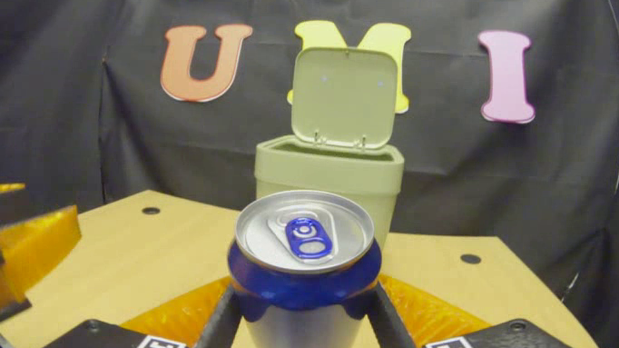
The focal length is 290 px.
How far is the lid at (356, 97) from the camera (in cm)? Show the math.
True span ≈ 18.8 cm
Edges: (293, 93), (394, 100)
Span in pixels = √((394 - 293)² + (100 - 93)²) = 101 px
Depth = focal length · true span / span in pixels = 290 · 18.8 / 101 = 54.0 cm
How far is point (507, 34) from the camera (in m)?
0.63
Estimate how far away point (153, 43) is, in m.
0.84
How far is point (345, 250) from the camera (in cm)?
9.9
